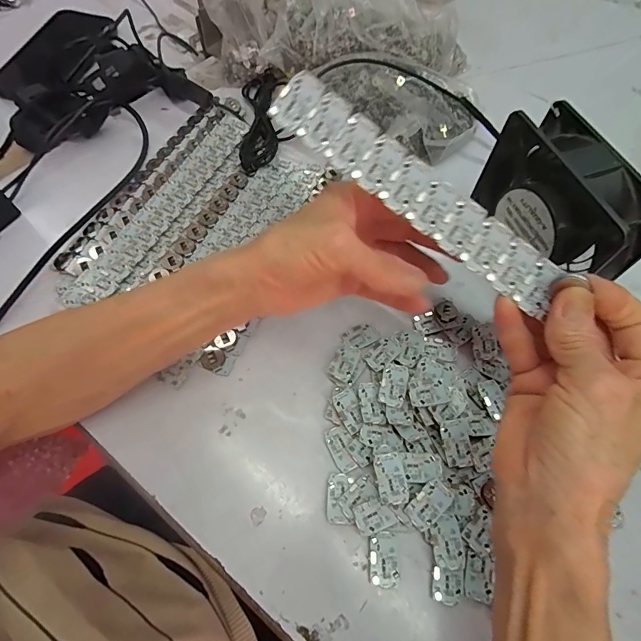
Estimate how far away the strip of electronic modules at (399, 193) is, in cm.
21.1
